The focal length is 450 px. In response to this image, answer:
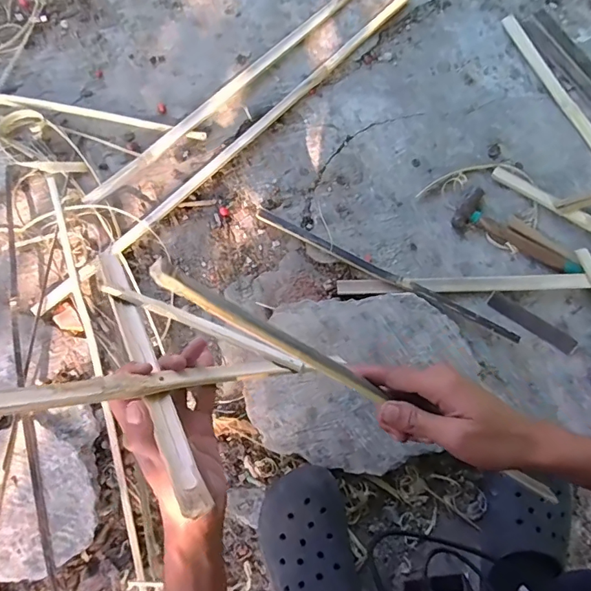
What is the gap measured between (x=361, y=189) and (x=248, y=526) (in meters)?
0.562

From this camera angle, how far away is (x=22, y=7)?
89.6cm

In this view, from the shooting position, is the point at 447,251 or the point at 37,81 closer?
the point at 447,251

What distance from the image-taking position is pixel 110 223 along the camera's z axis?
2.522 ft

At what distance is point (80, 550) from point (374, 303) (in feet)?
1.701

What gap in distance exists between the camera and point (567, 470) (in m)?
0.356

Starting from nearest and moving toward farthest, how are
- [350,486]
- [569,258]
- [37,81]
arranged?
[350,486] < [569,258] < [37,81]

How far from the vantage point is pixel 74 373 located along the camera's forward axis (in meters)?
0.692

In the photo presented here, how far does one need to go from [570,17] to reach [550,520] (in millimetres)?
970

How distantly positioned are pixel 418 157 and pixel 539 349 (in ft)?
1.263

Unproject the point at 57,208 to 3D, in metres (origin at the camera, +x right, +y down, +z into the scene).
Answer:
(-0.387, -0.142, 0.740)

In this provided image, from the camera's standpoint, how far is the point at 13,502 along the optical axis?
61.2 cm

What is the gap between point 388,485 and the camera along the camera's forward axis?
0.645 metres

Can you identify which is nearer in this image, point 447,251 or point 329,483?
point 329,483

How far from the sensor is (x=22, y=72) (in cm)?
86.1

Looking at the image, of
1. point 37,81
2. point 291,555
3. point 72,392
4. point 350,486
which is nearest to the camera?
point 72,392

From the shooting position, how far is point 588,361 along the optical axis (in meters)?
0.697

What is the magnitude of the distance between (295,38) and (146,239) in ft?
1.587

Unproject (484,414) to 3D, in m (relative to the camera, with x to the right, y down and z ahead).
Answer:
(0.152, 0.095, 0.362)

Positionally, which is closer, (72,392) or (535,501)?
(72,392)

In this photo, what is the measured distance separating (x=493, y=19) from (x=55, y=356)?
3.426 feet

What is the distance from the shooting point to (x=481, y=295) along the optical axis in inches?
28.61

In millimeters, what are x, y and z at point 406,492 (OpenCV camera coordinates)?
(161, 285, 655)
